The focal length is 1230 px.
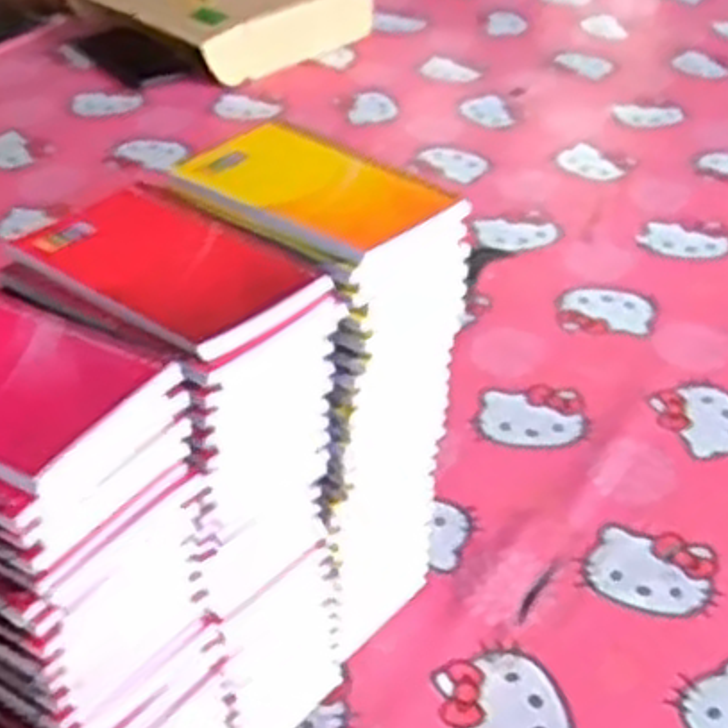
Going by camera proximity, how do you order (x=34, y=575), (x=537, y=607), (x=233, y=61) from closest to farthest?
(x=34, y=575), (x=537, y=607), (x=233, y=61)

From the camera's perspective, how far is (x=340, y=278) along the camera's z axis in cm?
56.5

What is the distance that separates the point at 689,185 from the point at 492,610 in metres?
0.657

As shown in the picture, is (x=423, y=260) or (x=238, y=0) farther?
(x=238, y=0)

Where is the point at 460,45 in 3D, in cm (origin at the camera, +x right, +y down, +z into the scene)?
(12.4, -40.9, 157.2)

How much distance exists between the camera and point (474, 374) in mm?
1001

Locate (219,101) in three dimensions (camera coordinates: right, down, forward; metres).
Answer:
(-0.171, -0.311, 1.445)

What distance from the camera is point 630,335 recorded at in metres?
1.052

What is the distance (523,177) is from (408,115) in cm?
20.8

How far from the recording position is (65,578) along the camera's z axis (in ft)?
1.531

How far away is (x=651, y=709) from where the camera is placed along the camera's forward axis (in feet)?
2.365

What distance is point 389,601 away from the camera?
2.498ft

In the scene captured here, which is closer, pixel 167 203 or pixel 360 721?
pixel 167 203

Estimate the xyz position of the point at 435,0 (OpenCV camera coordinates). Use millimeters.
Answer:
(100, -505, 1701)

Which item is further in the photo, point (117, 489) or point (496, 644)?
point (496, 644)

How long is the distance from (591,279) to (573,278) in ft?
0.056

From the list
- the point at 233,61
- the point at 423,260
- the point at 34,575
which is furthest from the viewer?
the point at 233,61

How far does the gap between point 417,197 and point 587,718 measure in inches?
12.77

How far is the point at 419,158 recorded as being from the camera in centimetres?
129.3

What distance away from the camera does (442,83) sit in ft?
4.913

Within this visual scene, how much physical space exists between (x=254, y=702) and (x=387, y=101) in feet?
2.998

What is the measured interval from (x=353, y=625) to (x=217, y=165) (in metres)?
0.278

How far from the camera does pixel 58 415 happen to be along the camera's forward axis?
0.465 meters
